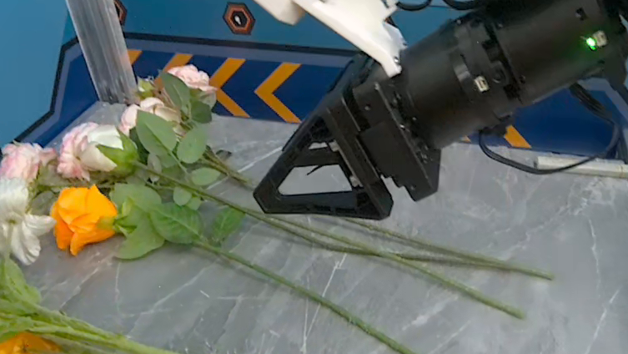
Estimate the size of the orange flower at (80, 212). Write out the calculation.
Actual size ≈ 5.7 cm
Opposite edges: (68, 188), (95, 241)
Size in the image = √((95 - 68)² + (241 - 188)²) = 59 px
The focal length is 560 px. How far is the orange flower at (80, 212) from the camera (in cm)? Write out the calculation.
Depth = focal length · actual size / size in the image = 560 · 5.7 / 59 = 54.1 cm
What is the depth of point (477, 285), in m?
0.524
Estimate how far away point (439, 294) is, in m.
0.518
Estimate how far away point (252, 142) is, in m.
0.714
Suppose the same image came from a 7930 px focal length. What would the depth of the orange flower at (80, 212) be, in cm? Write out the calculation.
Depth = focal length · actual size / size in the image = 7930 · 5.7 / 59 = 766.1 cm
